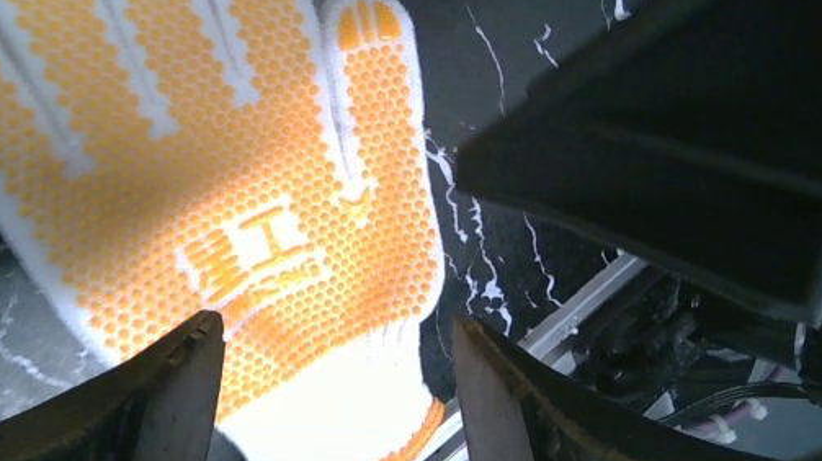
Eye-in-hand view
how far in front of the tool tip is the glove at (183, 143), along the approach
6.3 cm
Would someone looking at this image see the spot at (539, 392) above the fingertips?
no
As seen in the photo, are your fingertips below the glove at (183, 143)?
yes
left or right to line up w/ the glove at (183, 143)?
left
